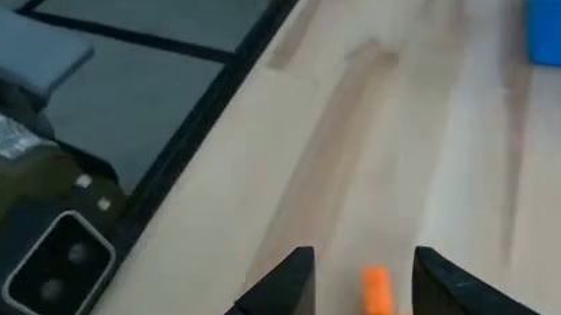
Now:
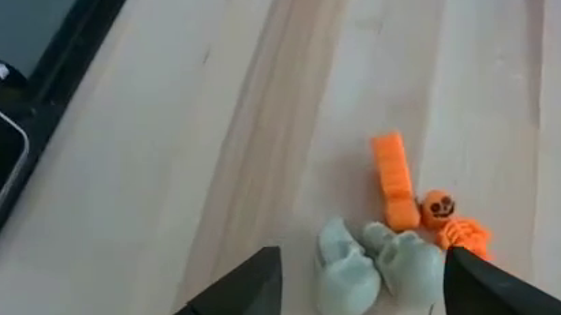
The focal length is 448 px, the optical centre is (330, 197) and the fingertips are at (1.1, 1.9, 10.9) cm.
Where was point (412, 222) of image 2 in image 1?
out of view
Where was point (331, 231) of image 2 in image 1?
out of view
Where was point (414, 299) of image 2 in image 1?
out of view
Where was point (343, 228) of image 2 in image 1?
out of view
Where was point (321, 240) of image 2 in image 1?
out of view
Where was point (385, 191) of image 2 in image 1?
[368, 312]
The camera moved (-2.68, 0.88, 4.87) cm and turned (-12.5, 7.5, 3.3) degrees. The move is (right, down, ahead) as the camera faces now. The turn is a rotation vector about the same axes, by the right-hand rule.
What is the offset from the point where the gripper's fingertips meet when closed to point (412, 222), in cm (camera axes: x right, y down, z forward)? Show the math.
Same point in image 1: out of view, so can't triangulate
Depth by eye ~ 15.4 cm
Right of the camera = (x - centre x) * depth / focal length = (412 - 330) * 15.4 / 448 = 2.8 cm
Down from the camera = (y - centre y) * depth / focal length = (222 - 197) * 15.4 / 448 = 0.9 cm
From the fingertips = (right, down, depth) - fingertips = (2.8, 0.9, 15.4) - (1.1, 1.9, 10.9) = (1.7, -1.0, 4.5) cm
Between the fingers? no
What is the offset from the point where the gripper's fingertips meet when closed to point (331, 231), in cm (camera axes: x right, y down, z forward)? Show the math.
Same point in image 1: out of view, so can't triangulate
Depth by eye ~ 14.9 cm
Right of the camera = (x - centre x) * depth / focal length = (331 - 330) * 14.9 / 448 = 0.0 cm
Down from the camera = (y - centre y) * depth / focal length = (231 - 197) * 14.9 / 448 = 1.1 cm
From the fingertips = (right, down, depth) - fingertips = (0.0, 1.1, 14.9) - (1.1, 1.9, 10.9) = (-1.1, -0.8, 4.0) cm
Between the fingers? no
